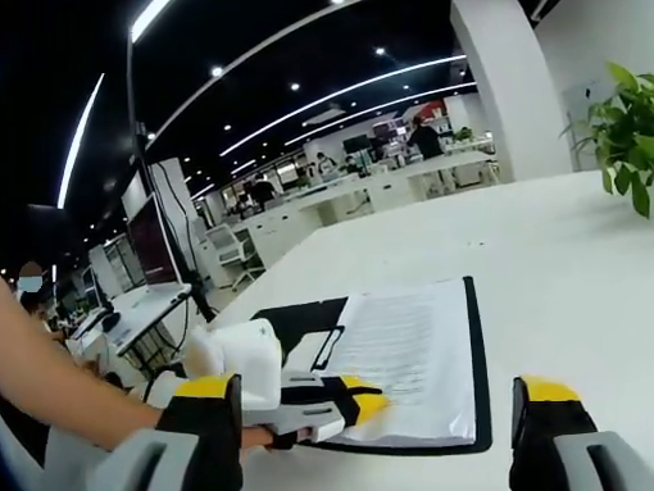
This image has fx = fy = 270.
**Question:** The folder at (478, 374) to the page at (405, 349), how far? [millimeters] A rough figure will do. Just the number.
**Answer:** 100

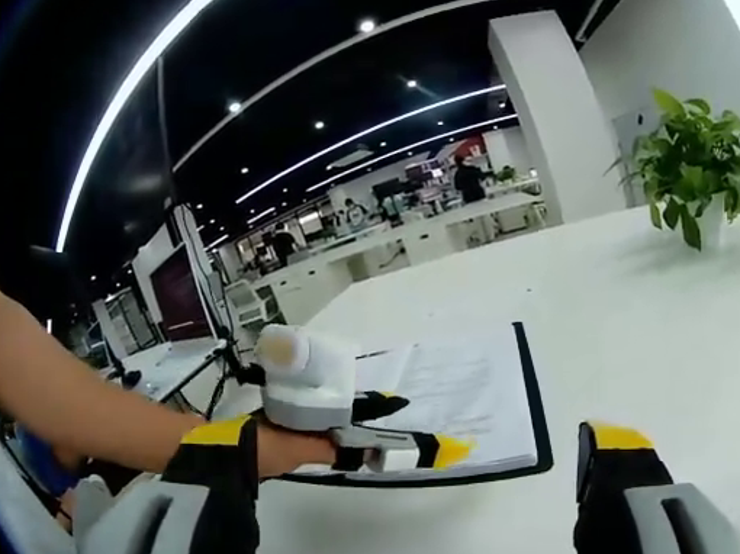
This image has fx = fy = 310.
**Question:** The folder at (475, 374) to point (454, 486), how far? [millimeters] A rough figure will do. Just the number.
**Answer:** 177

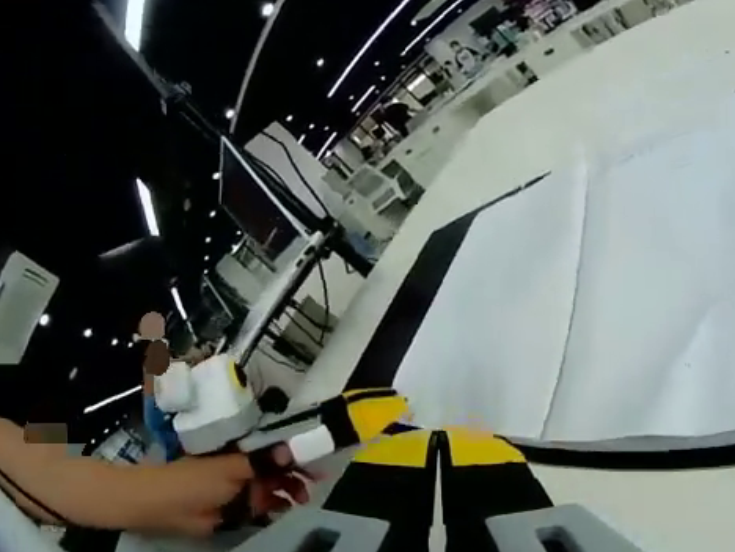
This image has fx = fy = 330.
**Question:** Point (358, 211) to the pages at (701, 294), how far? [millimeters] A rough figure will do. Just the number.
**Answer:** 3639

